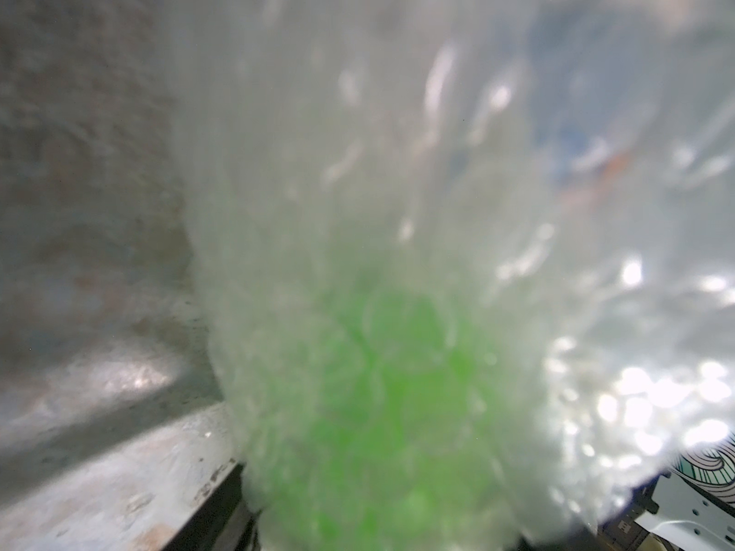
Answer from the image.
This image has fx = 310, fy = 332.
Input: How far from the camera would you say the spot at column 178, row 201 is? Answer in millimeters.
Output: 74 millimeters
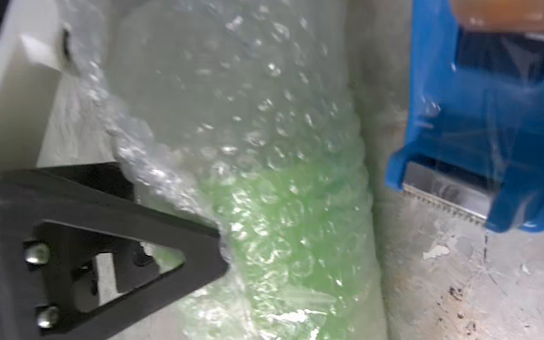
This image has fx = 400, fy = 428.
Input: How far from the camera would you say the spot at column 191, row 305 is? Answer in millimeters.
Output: 146 millimeters
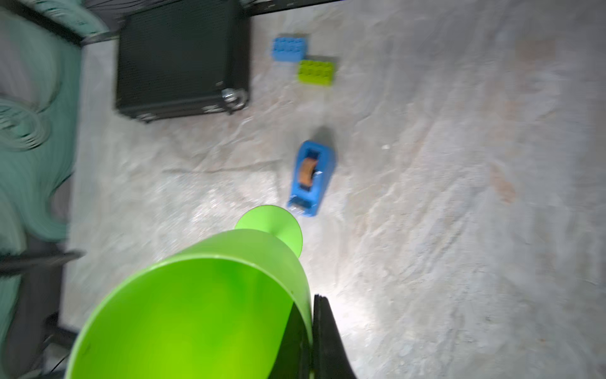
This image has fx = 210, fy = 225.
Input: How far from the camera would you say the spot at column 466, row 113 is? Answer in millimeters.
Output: 333 millimeters
